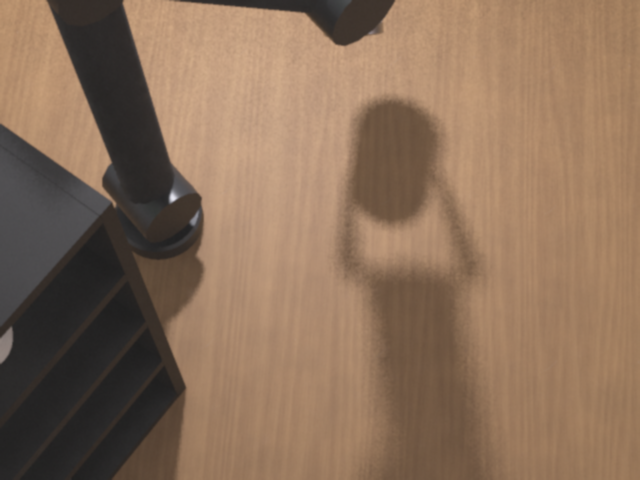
- How far away from the viewer does the spot at (x=156, y=246) sit?
- approx. 1.62 meters
- How far away from the viewer does the spot at (x=94, y=423) sit?
- approx. 1.40 meters
- How far away from the viewer does the spot at (x=5, y=368) sit?
- approx. 1.15 meters
- How far away from the viewer does the spot at (x=308, y=166) sit?
- approx. 1.70 meters
- How far away from the viewer does the spot at (x=113, y=456) sit?
- approx. 1.53 meters
- How far away from the viewer does the spot at (x=429, y=247) sit?
- approx. 1.65 meters
